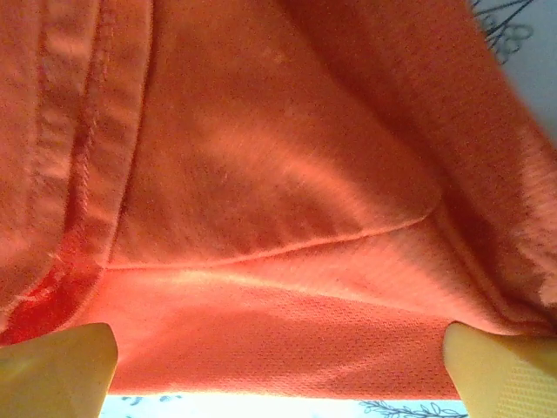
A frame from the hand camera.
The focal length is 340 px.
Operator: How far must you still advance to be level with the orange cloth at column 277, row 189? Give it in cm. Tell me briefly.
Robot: Something like 1.0 cm.
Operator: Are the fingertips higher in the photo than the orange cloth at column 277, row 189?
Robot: No.
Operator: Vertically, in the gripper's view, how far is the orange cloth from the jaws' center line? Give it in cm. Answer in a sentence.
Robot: I'd say 4.0 cm up.
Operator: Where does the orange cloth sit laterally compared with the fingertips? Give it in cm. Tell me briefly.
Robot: Should be 0.2 cm left.
